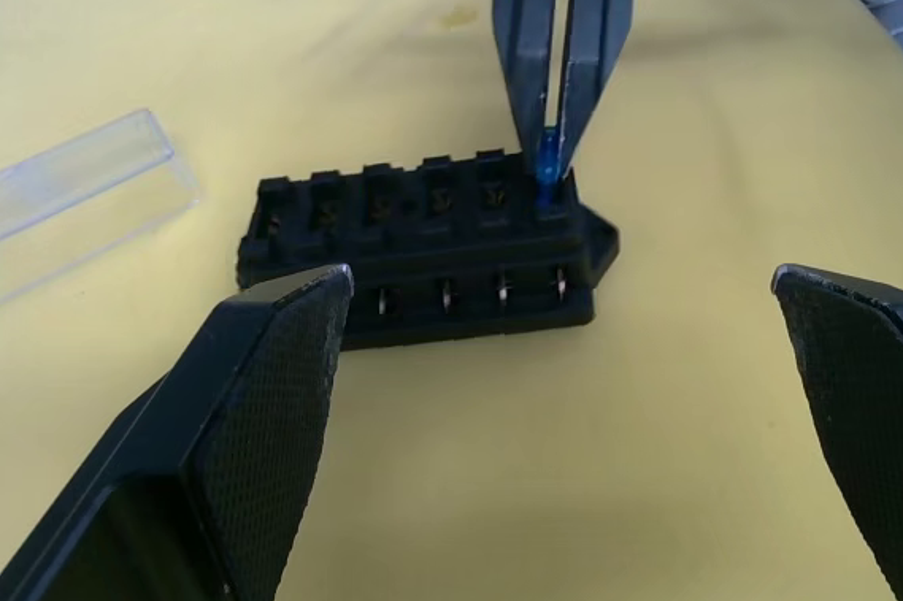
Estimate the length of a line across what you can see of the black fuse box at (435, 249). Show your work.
True span ≈ 10.0 cm
Endpoints: (238, 270), (617, 230)
Span in the image = √((617 − 238)² + (270 − 230)²) = 381 px
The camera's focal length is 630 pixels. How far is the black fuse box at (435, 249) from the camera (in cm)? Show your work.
Distance from the camera = focal length × true span ÷ span in the image = 630 × 10.0 ÷ 381 = 16.5 cm
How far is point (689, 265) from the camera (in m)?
0.175
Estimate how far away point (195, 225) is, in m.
0.203
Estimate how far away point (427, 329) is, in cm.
16.0
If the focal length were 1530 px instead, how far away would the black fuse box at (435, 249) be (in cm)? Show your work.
Distance from the camera = focal length × true span ÷ span in the image = 1530 × 10.0 ÷ 381 = 40.2 cm
